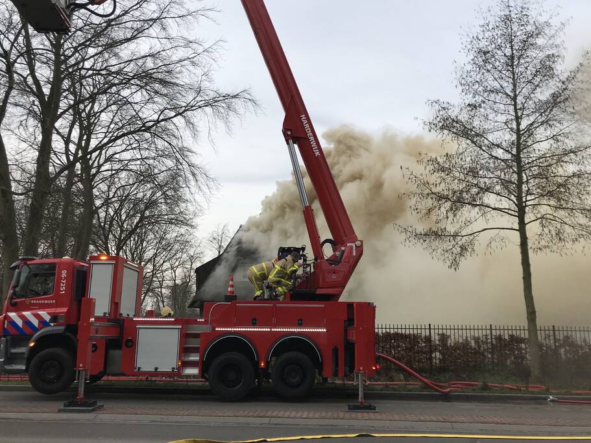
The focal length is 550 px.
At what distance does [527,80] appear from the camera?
14.3m

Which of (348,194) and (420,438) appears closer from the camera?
(420,438)

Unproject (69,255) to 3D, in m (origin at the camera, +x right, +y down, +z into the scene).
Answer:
(-12.28, 1.87, 29.75)

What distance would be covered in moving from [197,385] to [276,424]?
16.3 feet

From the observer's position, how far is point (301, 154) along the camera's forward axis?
481 inches

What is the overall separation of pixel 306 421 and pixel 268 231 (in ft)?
52.3

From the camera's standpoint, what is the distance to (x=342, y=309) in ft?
35.7

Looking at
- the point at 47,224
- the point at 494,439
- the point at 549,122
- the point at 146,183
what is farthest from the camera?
the point at 47,224

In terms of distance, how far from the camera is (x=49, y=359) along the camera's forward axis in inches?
425

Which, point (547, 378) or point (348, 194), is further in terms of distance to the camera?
point (348, 194)

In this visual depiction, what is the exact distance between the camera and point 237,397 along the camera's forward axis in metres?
10.7

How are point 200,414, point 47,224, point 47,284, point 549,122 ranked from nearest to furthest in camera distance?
point 200,414 → point 47,284 → point 549,122 → point 47,224

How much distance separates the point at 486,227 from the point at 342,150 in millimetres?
9598

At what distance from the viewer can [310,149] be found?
39.7ft

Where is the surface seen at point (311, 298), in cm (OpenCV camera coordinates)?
(33, 157, 1130)

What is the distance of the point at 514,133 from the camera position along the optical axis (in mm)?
14451

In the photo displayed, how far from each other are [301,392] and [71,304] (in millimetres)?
4964

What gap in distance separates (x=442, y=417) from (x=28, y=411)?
23.0ft

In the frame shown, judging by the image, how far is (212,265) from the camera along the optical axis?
2331cm

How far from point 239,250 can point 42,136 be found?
9.79 m

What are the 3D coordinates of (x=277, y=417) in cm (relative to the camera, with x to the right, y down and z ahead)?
(-29, 319, 896)

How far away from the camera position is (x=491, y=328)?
50.3 ft
